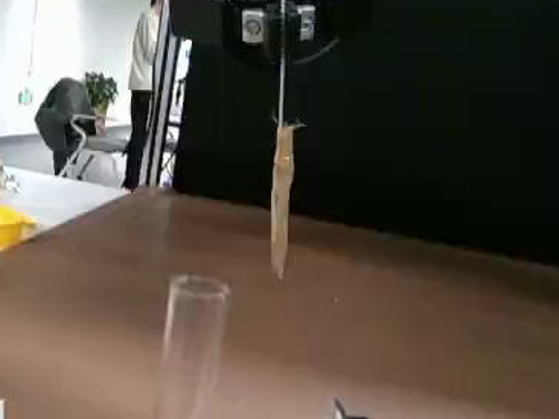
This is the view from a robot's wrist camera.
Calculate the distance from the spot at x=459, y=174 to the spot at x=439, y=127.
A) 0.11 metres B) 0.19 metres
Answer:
A
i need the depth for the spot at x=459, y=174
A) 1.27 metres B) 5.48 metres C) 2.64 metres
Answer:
A
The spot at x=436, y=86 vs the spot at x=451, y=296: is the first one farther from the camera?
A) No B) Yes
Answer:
B
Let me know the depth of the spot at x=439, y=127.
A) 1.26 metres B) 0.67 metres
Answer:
A
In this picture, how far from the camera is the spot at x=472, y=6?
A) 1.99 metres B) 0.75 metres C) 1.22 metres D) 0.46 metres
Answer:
C
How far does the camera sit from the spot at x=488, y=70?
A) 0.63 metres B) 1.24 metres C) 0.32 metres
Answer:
B
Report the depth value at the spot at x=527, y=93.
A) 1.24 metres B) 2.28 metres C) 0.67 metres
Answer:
A
